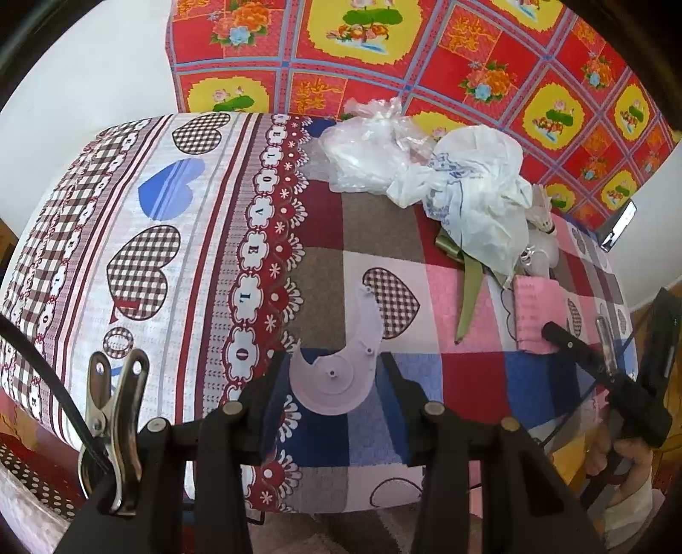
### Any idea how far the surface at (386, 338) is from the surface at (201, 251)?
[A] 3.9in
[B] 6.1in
[B] 6.1in

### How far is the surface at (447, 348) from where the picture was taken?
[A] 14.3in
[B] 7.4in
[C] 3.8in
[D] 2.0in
[B] 7.4in

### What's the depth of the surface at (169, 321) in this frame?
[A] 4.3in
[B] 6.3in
[B] 6.3in

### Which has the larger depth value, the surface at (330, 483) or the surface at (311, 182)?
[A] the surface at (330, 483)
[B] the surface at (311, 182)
[B] the surface at (311, 182)

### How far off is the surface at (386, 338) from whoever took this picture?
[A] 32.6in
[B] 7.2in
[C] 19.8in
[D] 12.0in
[B] 7.2in

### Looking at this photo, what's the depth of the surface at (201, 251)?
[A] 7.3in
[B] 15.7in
[A] 7.3in

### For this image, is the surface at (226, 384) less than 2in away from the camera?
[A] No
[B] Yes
[A] No

